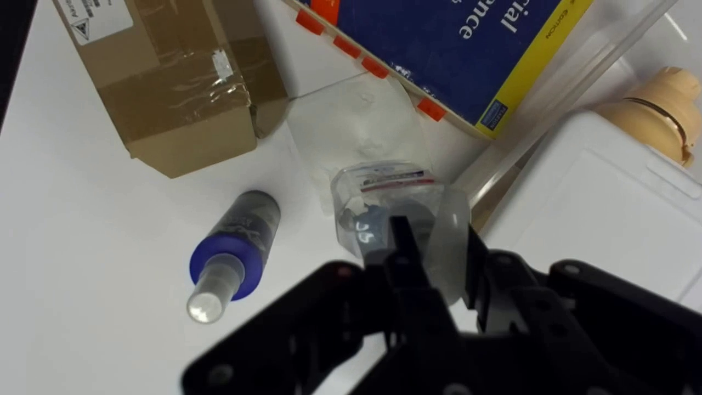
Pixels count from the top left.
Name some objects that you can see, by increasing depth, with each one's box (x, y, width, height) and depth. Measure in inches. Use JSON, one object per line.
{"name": "blue spray bottle", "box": [187, 191, 93, 132], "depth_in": 10.5}
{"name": "white plastic container", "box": [482, 111, 220, 201], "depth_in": 12.0}
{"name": "brown cardboard box", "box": [54, 0, 234, 178], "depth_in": 12.8}
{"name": "orange bottle", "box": [595, 67, 107, 100], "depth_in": 13.6}
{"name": "blue book", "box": [292, 0, 301, 138], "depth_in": 14.1}
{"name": "white plastic container", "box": [455, 0, 247, 207], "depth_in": 15.1}
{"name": "white tissue", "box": [287, 74, 145, 141], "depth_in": 15.8}

